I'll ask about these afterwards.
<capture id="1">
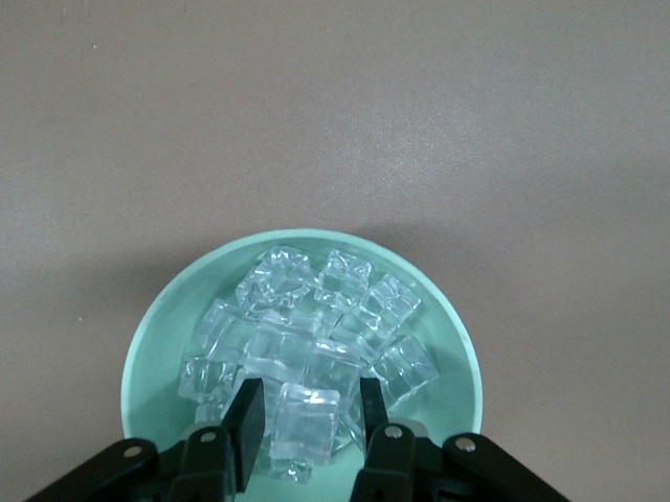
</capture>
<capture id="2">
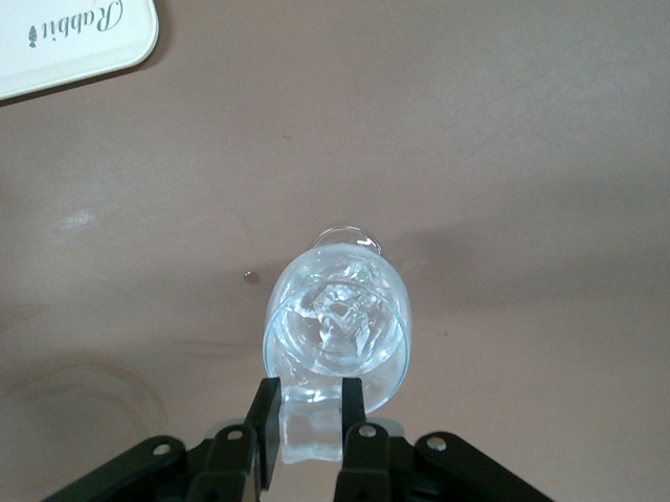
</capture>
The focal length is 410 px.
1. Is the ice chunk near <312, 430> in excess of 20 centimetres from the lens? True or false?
false
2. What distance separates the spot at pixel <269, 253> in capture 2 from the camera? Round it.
~37 centimetres
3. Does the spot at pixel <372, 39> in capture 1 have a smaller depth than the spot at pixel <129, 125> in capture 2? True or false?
true
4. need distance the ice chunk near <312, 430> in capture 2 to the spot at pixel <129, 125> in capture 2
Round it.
~32 centimetres
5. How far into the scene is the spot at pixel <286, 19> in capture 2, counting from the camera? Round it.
~34 centimetres
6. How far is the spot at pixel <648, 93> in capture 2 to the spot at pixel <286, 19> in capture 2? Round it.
~31 centimetres
